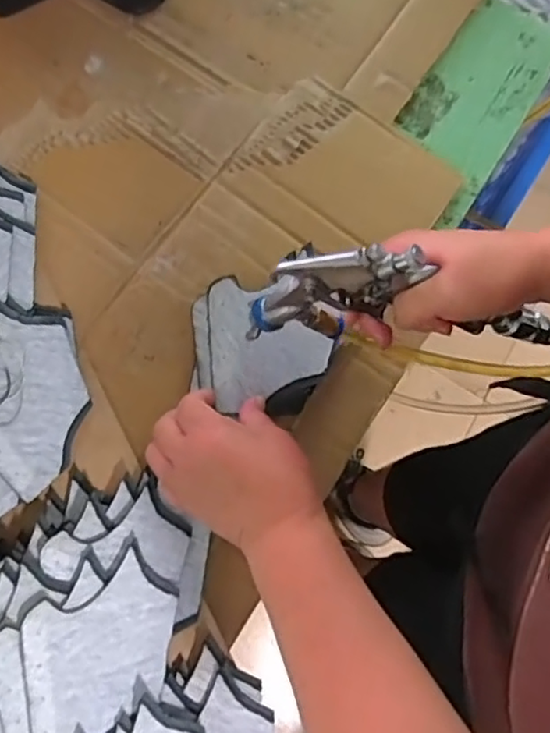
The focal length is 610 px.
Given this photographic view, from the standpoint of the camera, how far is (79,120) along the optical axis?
0.518 meters

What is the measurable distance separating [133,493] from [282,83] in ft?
1.304

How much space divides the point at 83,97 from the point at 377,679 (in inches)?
19.58

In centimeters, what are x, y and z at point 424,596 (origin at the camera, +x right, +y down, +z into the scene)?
(15.8, 25.2, 77.0)

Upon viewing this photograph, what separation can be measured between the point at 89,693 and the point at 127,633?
44 mm

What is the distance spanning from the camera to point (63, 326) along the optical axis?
1.560 ft

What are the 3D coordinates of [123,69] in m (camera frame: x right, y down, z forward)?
(-0.143, -0.282, 0.530)

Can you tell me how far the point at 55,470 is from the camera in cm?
45.6

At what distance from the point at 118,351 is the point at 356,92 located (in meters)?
0.330

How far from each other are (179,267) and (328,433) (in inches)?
7.27

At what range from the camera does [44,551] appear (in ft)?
1.454

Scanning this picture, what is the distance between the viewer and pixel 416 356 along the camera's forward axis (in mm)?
522

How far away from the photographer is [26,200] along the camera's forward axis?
1.590 ft

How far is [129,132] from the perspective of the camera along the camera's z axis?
1.716 feet

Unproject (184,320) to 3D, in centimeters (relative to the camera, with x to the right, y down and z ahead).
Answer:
(-8.0, -4.2, 51.4)

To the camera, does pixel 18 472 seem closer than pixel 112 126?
Yes

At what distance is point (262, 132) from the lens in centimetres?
54.8

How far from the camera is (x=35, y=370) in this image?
1.520 ft

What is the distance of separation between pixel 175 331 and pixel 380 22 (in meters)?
0.383

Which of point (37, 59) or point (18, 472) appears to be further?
point (37, 59)
